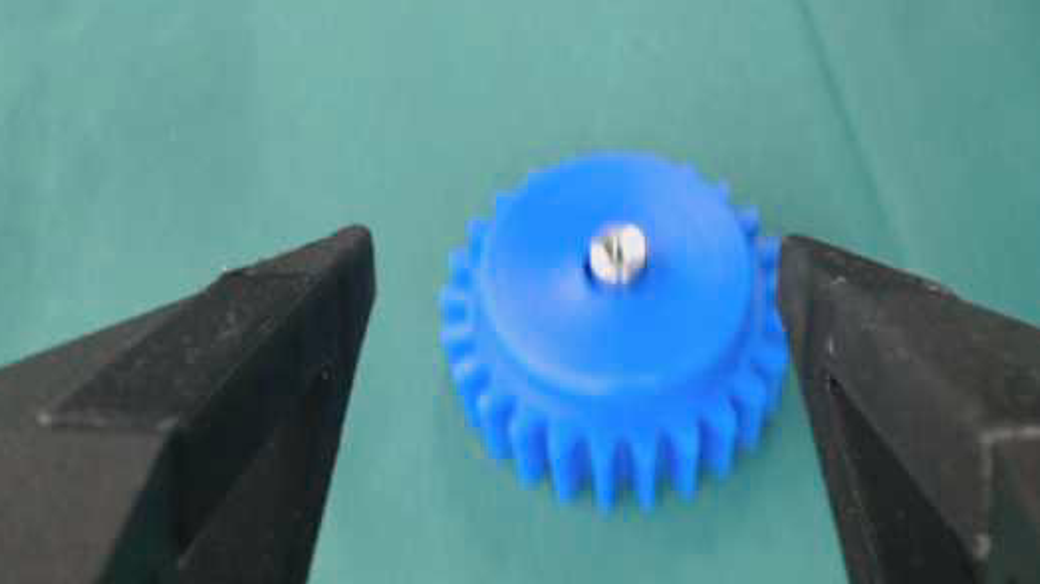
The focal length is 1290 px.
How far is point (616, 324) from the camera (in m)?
0.268
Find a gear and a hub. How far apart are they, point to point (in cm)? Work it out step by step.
Gear: pixel (616, 322), depth ≈ 26.8 cm
Hub: pixel (620, 255), depth ≈ 27.3 cm
Offset in the image plane ≈ 1.4 cm
Depth offset = 27.3 - 26.8 = 0.5 cm
Straight-line distance = √(offset in the image plane² + depth offset²) = √(1.4² + 0.5²) = 1.5 cm
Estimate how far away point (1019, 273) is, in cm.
32.0
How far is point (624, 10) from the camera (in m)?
0.370
